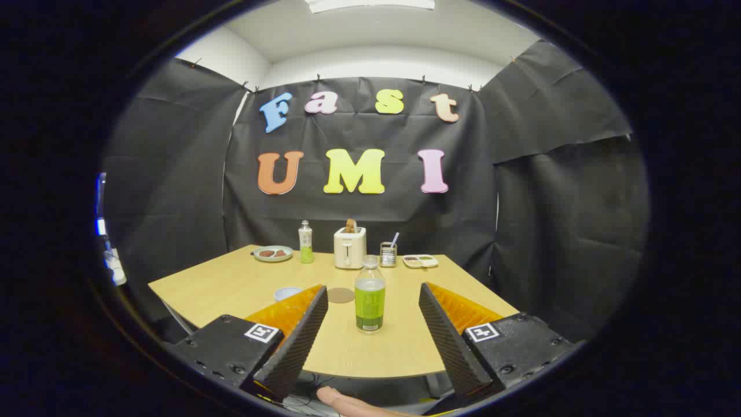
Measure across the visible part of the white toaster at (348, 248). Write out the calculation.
Physical span ≈ 13.4 cm
Opposite edges: (334, 248), (366, 248)
Apparent span = 366 - 334 = 32 px
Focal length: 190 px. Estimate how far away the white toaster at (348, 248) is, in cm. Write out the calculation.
Distance = focal length · physical span / apparent span = 190 · 13.4 / 32 = 79.6 cm
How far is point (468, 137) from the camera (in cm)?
103.5
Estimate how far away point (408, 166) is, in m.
1.07
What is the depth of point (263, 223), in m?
1.04
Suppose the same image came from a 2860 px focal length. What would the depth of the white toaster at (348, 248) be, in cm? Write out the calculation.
Distance = focal length · physical span / apparent span = 2860 · 13.4 / 32 = 1197.6 cm
